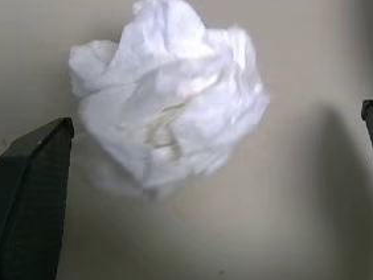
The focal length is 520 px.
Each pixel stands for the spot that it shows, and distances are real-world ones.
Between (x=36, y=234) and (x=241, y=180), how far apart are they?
0.169ft

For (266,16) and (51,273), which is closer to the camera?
(51,273)

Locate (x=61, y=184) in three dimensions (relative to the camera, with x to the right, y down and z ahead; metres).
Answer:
(-0.027, 0.010, 0.114)

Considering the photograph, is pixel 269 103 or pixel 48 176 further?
pixel 269 103

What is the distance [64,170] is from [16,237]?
0.03 m

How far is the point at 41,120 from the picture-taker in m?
0.13

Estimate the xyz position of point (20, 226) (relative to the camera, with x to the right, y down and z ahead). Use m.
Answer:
(-0.028, 0.015, 0.088)

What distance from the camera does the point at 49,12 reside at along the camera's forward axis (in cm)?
14.8

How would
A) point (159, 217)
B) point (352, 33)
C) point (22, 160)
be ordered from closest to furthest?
point (22, 160) < point (159, 217) < point (352, 33)

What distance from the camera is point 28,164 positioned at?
0.321 ft

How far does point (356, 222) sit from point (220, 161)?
0.114 feet

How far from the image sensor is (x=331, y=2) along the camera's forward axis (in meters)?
0.15

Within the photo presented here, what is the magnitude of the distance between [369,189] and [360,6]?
0.06 m

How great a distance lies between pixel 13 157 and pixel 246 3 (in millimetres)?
86

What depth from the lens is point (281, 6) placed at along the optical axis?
15.3cm

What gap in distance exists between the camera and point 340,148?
0.433 feet

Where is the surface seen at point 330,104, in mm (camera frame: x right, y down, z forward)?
(38, -9, 138)

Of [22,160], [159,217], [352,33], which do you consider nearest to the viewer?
[22,160]

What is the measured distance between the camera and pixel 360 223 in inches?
4.84

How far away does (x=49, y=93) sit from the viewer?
5.35 inches

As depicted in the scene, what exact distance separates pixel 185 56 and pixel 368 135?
53 millimetres

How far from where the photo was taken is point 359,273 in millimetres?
117

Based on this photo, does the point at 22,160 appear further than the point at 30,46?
No
